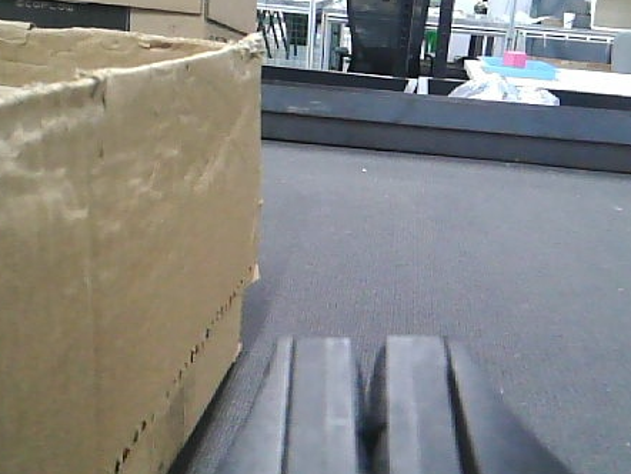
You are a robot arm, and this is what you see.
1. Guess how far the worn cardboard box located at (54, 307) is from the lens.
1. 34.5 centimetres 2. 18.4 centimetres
2
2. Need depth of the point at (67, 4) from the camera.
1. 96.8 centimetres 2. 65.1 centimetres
1
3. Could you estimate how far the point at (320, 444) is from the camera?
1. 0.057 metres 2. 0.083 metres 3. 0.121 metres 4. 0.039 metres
2
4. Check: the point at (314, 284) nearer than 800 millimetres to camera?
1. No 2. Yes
2
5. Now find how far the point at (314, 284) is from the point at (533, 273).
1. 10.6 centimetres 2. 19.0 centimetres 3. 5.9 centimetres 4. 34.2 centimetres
2
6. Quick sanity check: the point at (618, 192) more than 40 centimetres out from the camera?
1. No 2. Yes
2
